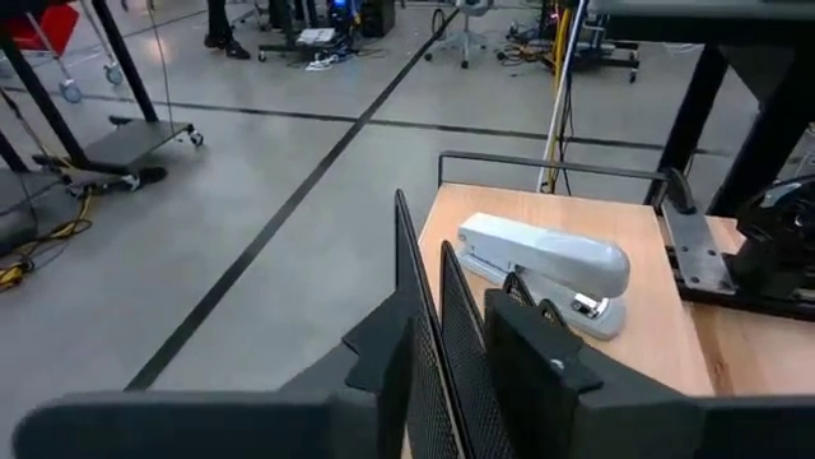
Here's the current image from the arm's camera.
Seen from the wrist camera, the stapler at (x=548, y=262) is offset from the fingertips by 3.1 inches to the right.
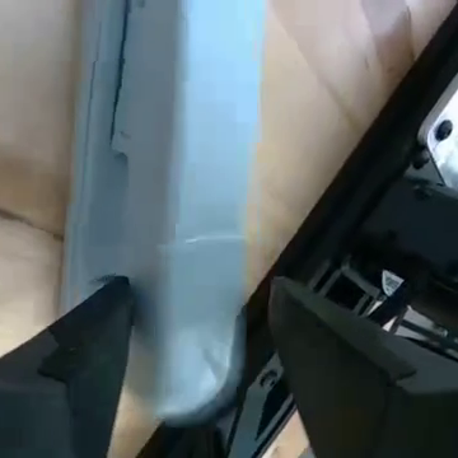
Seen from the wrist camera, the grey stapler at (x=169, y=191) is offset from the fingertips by 0.4 inches to the left.
